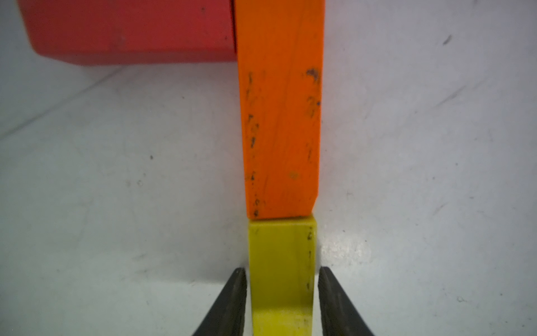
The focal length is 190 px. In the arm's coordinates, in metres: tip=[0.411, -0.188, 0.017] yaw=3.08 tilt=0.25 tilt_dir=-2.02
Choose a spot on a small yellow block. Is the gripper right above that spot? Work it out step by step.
Small yellow block: at (280, 255)
Where the gripper would land: (278, 275)
Offset right in the picture ≈ 0.000 m
Offset up in the picture ≈ 0.022 m
Picture right, in the arm's axes = (cos(yaw), sin(yaw)) = (cos(3.08), sin(3.08)) = (-0.998, 0.062)
Picture up, in the arm's axes = (-sin(yaw), cos(yaw)) = (-0.062, -0.998)
Move = offset right × picture right + offset up × picture up = 0.000 × (-0.998, 0.062) + 0.022 × (-0.062, -0.998) = (-0.001, -0.022) m
New position = tip + move = (0.411, -0.188) + (-0.001, -0.022) = (0.410, -0.210) m
Distance to move = √((-0.001)² + (-0.022)²) = 0.022 m
Lined up (within 0.02 m)? 0.022 ≥ 0.02, so no
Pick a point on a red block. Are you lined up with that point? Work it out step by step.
Red block: at (130, 28)
Where the gripper would land: (278, 275)
Offset right in the picture ≈ -0.044 m
Offset up in the picture ≈ 0.094 m
Picture right, in the arm's axes = (cos(yaw), sin(yaw)) = (cos(3.08), sin(3.08)) = (-0.998, 0.062)
Picture up, in the arm's axes = (-sin(yaw), cos(yaw)) = (-0.062, -0.998)
Move = offset right × picture right + offset up × picture up = -0.044 × (-0.998, 0.062) + 0.094 × (-0.062, -0.998) = (0.038, -0.097) m
New position = tip + move = (0.411, -0.188) + (0.038, -0.097) = (0.449, -0.285) m
Distance to move = √(0.038² + (-0.097)²) = 0.104 m
Lined up (within 0.02 m)? 0.104 ≥ 0.02, so no
